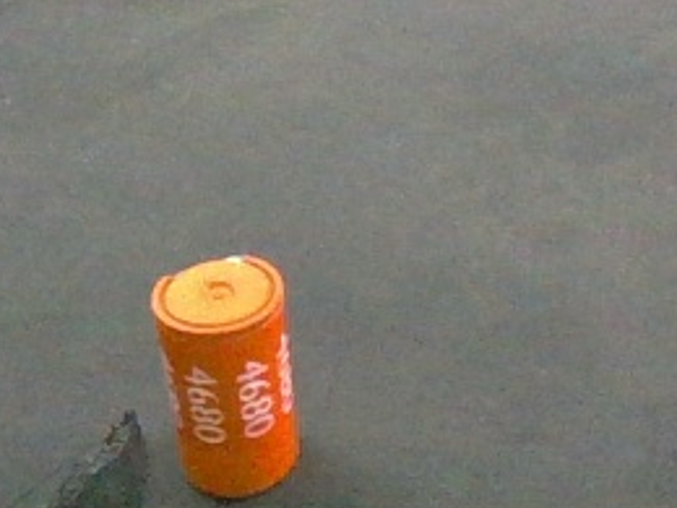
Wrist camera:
The range from the camera to the orange cap at (x=225, y=376) is 0.36 m.
From the viewpoint of this photo, the surface at (x=279, y=379) is 0.37 m away.
The distance from the camera to the surface at (x=618, y=384) is 0.44 m.
Taking depth into account, the orange cap at (x=225, y=376) and the surface at (x=618, y=384) are 0.18 m apart.
The distance from the camera to the surface at (x=321, y=472) comes out to 0.40 m.
Seen from the camera, the surface at (x=287, y=196) lies further off than the surface at (x=587, y=324) by about 0.12 m.
